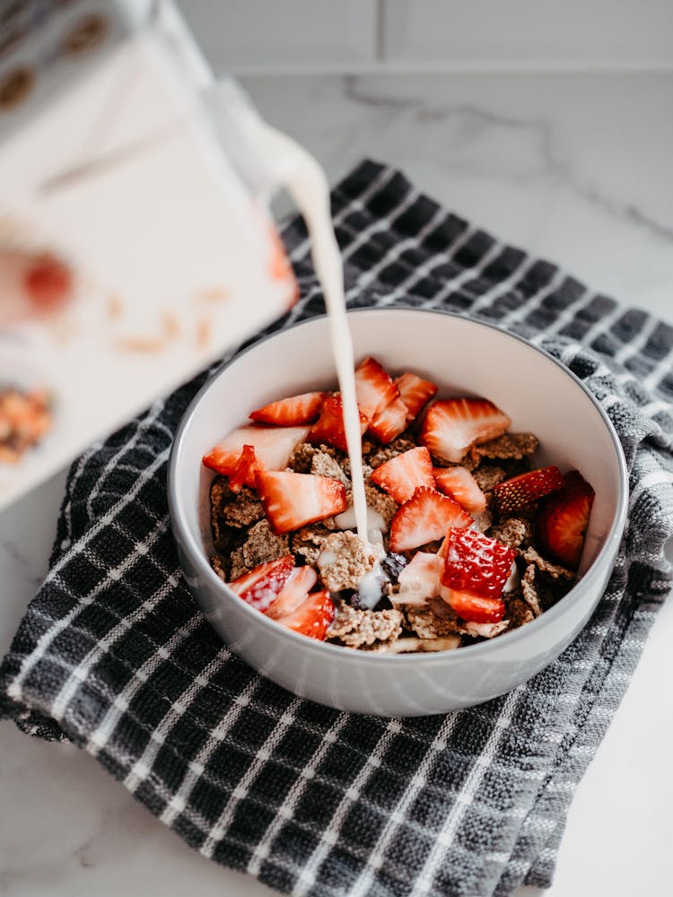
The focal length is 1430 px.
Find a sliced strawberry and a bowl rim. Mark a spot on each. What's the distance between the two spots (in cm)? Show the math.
Sliced strawberry: pixel (262, 444), depth ≈ 51.3 cm
Bowl rim: pixel (400, 657), depth ≈ 42.9 cm
Gap across the image ≈ 7.9 cm
Depth gap = 51.3 − 42.9 = 8.4 cm
Total distance = √(gap across the image² + depth gap²) = √(7.9² + 8.4²) = 11.5 cm
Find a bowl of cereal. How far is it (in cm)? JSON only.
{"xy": [427, 524], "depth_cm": 49.1}
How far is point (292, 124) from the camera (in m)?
0.669
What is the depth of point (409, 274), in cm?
59.9
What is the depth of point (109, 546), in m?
0.488
